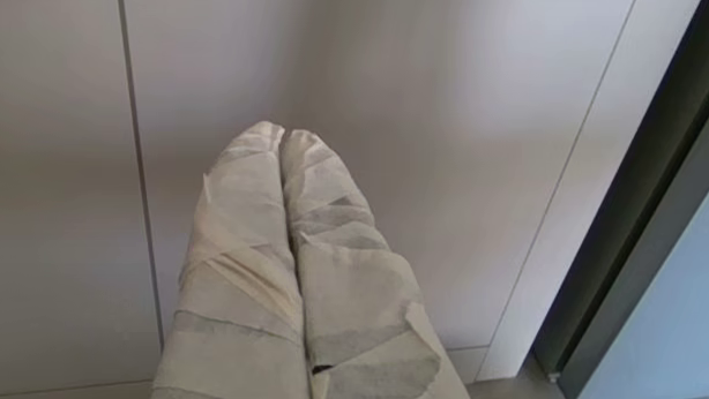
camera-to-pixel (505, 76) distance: 77 centimetres
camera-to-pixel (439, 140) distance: 80 centimetres
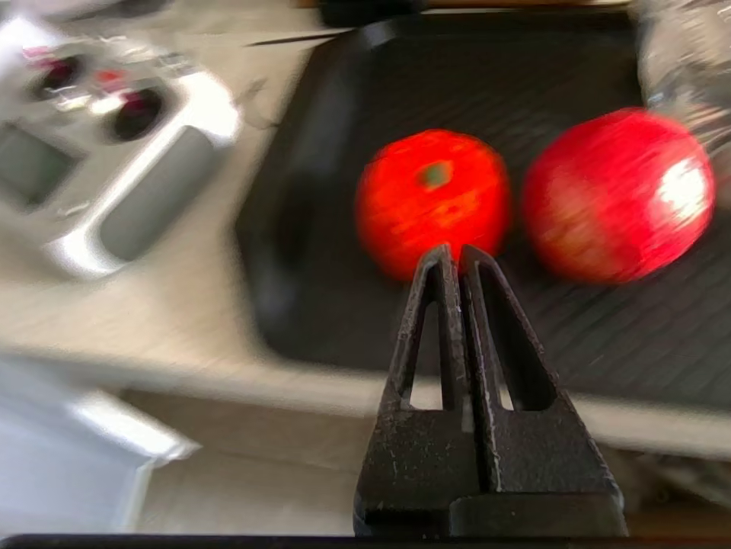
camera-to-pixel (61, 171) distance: 34 centimetres
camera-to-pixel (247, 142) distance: 40 centimetres
